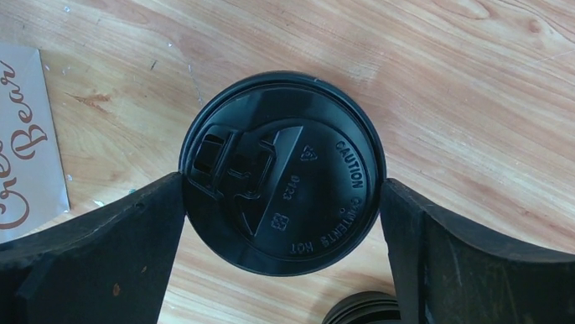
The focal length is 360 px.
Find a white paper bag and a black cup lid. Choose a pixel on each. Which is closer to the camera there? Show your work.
White paper bag: pixel (5, 183), depth ~ 19.3 cm
Black cup lid: pixel (283, 166), depth ~ 14.0 cm
Depths: 14.0 < 19.3
Closer: black cup lid
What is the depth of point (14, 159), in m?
0.20
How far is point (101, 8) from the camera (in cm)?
23.0
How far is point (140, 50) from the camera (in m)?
0.23
